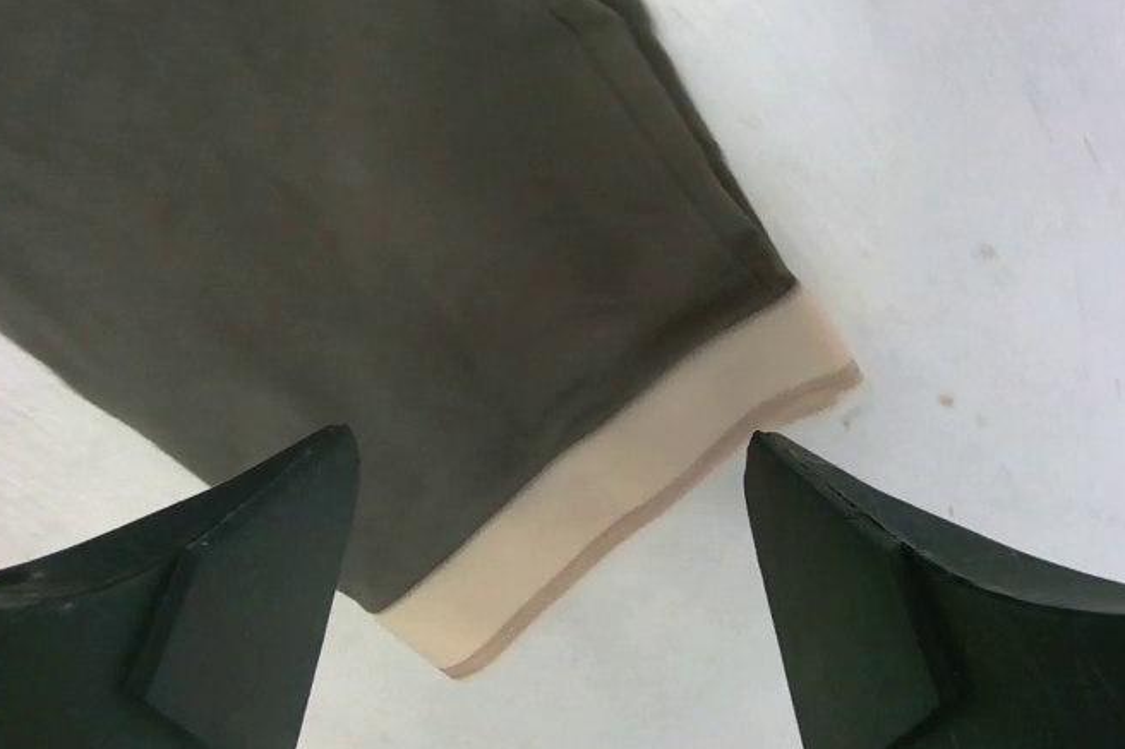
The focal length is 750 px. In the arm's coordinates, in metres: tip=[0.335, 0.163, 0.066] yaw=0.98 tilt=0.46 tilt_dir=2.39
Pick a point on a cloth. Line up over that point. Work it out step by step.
Cloth: pixel (309, 179)
Spot straight below the gripper: (536, 341)
Gap right in the picture: about -0.053 m
Gap up in the picture: about 0.043 m
Picture right, in the arm's axes = (cos(yaw), sin(yaw)) = (cos(0.98), sin(0.98)) = (0.557, 0.830)
Picture up, in the arm's axes = (-sin(yaw), cos(yaw)) = (-0.830, 0.557)
Move = gap right * picture right + gap up * picture up = -0.053 * (0.557, 0.830) + 0.043 * (-0.830, 0.557) = (-0.065, -0.020) m
New position = tip + move = (0.335, 0.163) + (-0.065, -0.020) = (0.270, 0.143) m
Length of the move = sqrt((-0.065)^2 + (-0.020)^2) = 0.068 m
Lined up already (within 0.02 m)? 0.068 >= 0.02, so no
